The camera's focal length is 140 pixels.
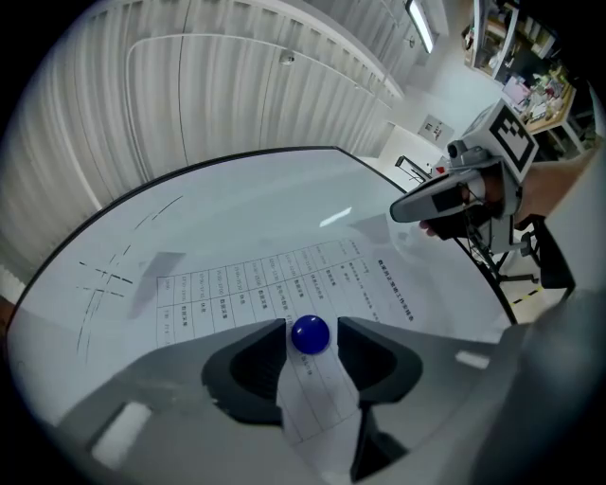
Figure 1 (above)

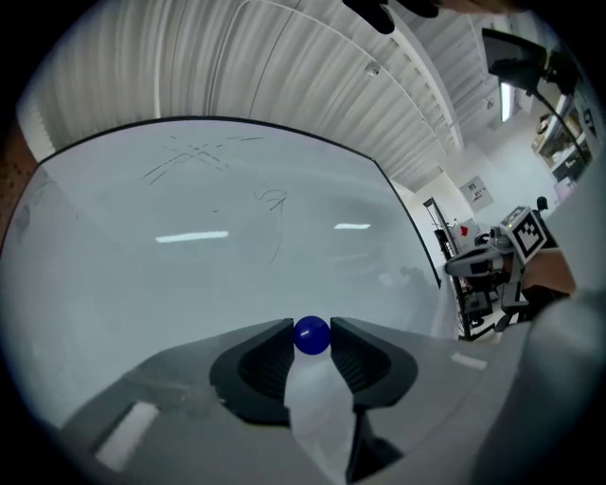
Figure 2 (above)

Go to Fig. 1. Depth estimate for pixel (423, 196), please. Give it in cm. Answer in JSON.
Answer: {"value_cm": 11.9}
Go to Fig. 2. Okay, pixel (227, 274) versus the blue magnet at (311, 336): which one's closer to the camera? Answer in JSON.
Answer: {"value": "blue magnet at (311, 336)"}
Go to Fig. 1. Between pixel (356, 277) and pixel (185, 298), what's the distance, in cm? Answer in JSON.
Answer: {"value_cm": 15.4}
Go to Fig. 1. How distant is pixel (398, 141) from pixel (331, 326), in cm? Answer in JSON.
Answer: {"value_cm": 366.7}
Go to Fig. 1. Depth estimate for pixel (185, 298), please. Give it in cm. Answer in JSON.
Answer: {"value_cm": 9.0}
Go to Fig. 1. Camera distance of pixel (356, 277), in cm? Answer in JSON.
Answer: {"value_cm": 13.7}
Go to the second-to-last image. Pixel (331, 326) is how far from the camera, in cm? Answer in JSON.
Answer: {"value_cm": 10.4}
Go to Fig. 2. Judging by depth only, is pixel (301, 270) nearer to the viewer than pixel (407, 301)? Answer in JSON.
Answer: {"value": true}
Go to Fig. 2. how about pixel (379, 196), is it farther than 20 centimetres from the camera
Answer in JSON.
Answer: {"value": true}
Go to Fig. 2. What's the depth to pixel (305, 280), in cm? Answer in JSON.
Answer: {"value_cm": 17.1}
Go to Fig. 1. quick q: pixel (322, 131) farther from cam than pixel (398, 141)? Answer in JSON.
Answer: {"value": false}
